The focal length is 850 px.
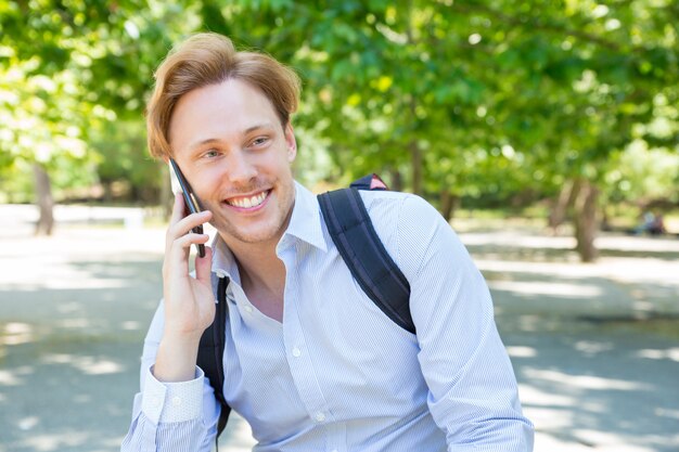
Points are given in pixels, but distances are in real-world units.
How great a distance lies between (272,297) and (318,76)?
7.80 m

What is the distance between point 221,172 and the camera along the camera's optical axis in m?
2.26

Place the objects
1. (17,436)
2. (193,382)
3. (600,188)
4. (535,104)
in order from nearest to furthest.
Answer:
(193,382)
(17,436)
(535,104)
(600,188)

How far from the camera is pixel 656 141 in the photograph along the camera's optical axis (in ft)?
40.2

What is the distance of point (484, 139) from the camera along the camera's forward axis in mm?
12625

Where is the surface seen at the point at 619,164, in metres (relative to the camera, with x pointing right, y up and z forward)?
(8.20, 1.81, 24.88)

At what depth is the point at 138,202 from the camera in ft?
210

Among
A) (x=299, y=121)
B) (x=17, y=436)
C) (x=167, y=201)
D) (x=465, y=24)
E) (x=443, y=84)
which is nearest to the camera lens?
(x=17, y=436)

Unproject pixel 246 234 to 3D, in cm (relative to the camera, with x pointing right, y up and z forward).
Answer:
(-25, -2, 225)

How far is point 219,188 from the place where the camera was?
2.29 meters

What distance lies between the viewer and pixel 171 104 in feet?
7.40

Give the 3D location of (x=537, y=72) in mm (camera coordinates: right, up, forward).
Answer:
(1769, 1376, 7598)

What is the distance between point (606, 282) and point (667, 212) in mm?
31958

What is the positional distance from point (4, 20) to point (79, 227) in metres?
30.1

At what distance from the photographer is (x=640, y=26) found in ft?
36.0

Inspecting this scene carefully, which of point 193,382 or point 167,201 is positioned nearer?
point 193,382

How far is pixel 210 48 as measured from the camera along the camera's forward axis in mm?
2230

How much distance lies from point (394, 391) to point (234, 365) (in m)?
0.44

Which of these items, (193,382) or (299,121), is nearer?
(193,382)

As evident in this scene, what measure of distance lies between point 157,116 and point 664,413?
18.8 feet

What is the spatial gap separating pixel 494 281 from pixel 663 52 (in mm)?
10331

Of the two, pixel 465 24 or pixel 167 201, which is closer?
pixel 465 24

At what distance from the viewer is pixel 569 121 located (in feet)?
38.6
